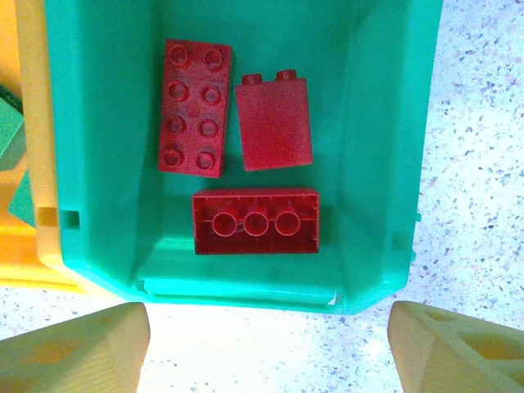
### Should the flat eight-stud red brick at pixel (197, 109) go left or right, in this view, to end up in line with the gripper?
right

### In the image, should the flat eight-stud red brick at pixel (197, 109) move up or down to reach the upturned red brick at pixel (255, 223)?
down

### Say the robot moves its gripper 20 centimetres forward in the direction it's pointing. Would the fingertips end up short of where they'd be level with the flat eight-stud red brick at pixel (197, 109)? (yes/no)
no

